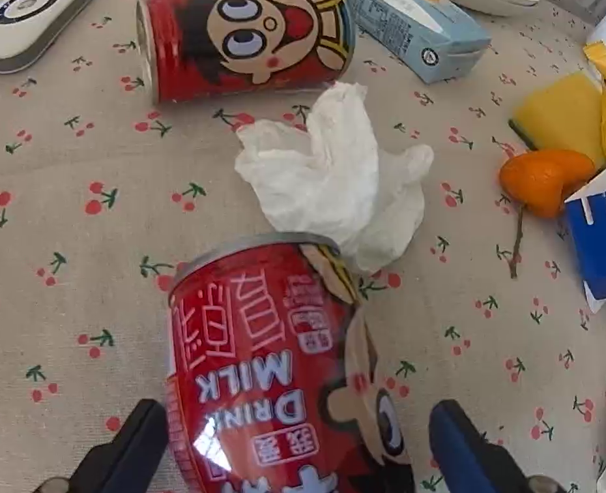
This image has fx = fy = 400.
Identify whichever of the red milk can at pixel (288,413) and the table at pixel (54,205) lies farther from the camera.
The table
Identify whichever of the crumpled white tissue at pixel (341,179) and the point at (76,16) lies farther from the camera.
The point at (76,16)
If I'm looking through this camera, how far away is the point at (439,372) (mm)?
Roughly 140 millimeters
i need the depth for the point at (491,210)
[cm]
Roughly 18.5 centimeters
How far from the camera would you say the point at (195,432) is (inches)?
Roughly 3.1 inches
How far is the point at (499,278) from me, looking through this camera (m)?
Roughly 0.168 meters
